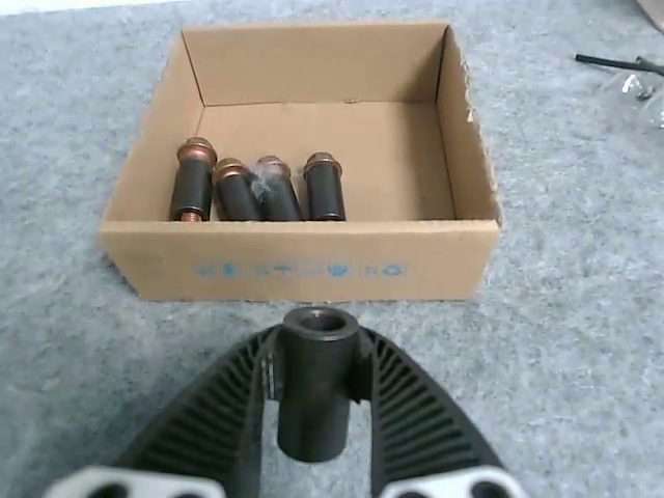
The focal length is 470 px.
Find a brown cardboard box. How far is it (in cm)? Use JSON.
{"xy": [369, 93], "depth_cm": 29.1}
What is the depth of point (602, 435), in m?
0.172
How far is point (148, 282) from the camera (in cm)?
19.9
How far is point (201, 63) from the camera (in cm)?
27.3
